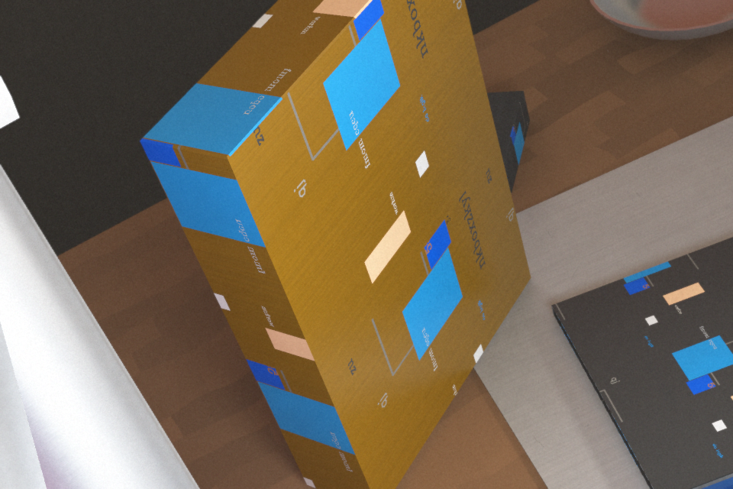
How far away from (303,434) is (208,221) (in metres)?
0.16

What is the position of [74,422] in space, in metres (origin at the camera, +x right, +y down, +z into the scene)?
(-0.097, 0.059, 0.405)

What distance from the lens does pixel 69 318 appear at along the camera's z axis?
40.7 centimetres

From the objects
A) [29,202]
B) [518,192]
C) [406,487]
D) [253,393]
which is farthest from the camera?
[29,202]

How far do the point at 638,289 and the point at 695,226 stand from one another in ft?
0.24

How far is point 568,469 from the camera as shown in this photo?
689mm

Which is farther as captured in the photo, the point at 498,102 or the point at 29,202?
the point at 29,202

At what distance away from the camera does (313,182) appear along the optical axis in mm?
583

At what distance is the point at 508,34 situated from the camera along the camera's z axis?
3.375 feet

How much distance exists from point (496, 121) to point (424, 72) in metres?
0.26

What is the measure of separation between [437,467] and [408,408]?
4.3 cm

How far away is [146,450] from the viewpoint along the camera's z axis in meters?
0.42

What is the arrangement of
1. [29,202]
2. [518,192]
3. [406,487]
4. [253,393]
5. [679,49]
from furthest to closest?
[29,202], [679,49], [518,192], [253,393], [406,487]

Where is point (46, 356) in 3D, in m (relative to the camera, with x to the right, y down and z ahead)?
(-0.104, 0.037, 0.398)

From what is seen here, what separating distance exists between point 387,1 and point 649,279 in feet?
0.89

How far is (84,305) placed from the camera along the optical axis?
42.4 centimetres

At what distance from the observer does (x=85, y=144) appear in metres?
2.25

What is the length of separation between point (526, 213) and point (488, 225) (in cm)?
12.1

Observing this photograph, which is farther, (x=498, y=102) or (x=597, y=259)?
(x=498, y=102)

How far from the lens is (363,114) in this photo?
0.61 metres

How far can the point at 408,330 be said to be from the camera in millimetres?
686

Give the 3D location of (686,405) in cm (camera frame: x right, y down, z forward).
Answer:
(18.1, 9.1, 68.8)

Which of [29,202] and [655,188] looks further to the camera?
[29,202]
